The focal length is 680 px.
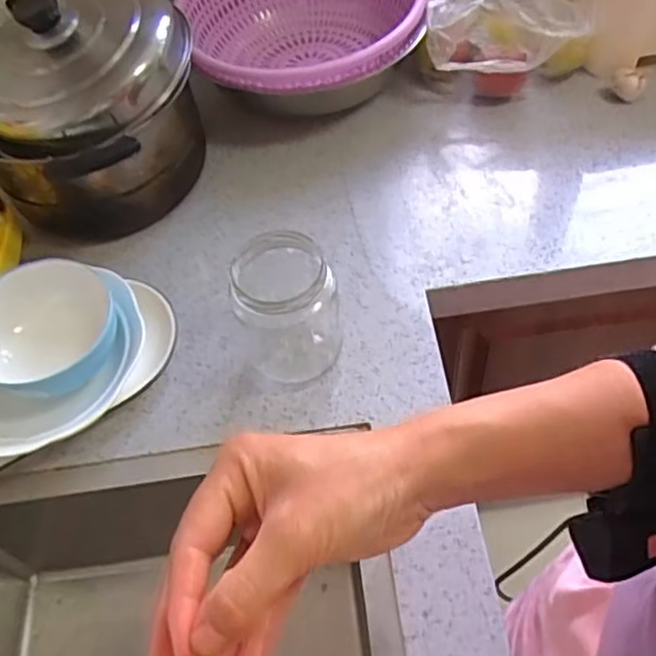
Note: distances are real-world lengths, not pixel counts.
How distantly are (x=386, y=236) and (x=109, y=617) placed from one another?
49.4 cm

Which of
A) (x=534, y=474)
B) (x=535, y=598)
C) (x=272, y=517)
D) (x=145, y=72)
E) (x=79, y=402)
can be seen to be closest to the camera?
(x=272, y=517)

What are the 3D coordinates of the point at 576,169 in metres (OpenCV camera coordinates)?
(0.281, -0.180, 0.752)

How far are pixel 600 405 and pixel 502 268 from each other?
0.373m

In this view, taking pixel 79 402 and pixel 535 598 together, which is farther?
pixel 79 402

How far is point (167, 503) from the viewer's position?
62.4 cm

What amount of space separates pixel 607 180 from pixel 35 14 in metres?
0.606

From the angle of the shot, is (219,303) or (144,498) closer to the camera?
(144,498)

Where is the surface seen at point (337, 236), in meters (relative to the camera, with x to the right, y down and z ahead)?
(0.010, -0.100, 0.724)

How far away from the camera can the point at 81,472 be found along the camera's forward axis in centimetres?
60.8

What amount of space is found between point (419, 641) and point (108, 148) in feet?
1.535

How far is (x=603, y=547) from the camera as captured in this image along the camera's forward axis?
1.148 ft

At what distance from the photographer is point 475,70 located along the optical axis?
793 millimetres

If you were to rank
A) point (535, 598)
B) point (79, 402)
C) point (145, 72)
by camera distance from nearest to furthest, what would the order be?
point (535, 598)
point (79, 402)
point (145, 72)

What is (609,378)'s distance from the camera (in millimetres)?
335

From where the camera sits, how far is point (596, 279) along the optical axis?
68.8 cm

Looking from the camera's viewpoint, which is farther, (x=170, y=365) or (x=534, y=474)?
(x=170, y=365)

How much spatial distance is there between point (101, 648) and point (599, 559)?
56.1 centimetres

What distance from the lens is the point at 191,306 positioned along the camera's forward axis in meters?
0.693

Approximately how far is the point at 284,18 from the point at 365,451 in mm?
778

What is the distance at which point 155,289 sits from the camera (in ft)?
2.269

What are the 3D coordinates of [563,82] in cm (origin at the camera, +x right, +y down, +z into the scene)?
(29.7, -31.1, 83.1)

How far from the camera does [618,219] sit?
0.701m
